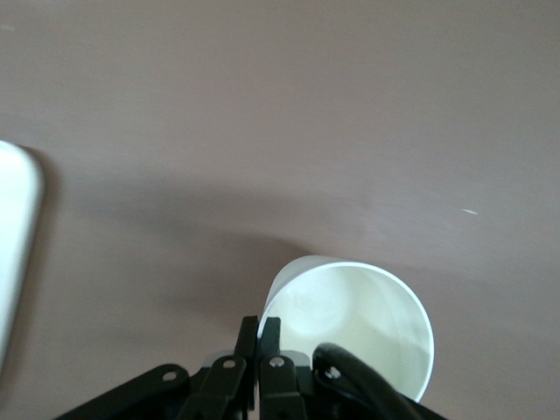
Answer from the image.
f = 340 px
Query: Estimate depth: the spot at (115,163).
Result: The camera is 260 mm from the spot at (115,163).
Query: Estimate depth: the spot at (195,117).
Result: The camera is 257 mm from the spot at (195,117).
Query: Estimate depth: the spot at (290,207).
Result: The camera is 252 mm from the spot at (290,207).
